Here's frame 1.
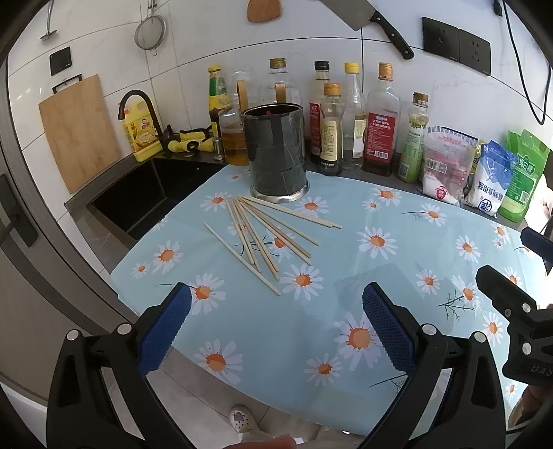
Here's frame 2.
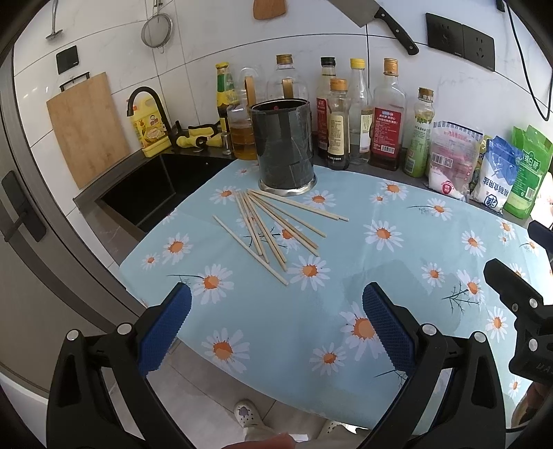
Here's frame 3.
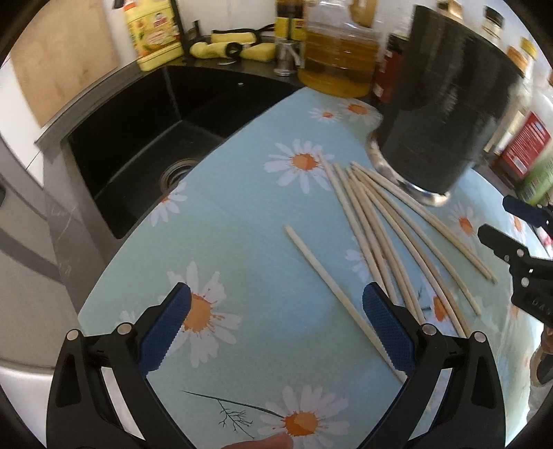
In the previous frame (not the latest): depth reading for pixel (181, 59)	21.1 in.
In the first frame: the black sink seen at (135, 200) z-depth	26.7 in.
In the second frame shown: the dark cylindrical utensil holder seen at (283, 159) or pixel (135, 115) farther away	Pixel (135, 115).
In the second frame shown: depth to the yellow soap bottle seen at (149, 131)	25.7 in.
